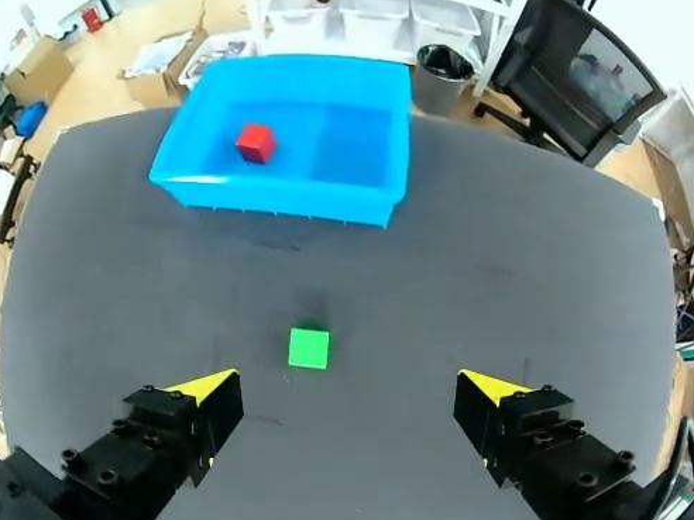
In the real world, how wide is the green cube located at x=308, y=351? No need to be exact.
29 mm
As seen in the photo, which lies farther from the camera: the small red cube located at x=257, y=138 or the blue plastic box located at x=336, y=112?
the blue plastic box
What's the straight distance from the green cube located at x=308, y=351 over to the blue plastic box located at x=336, y=112? No need to be exact.
260 mm
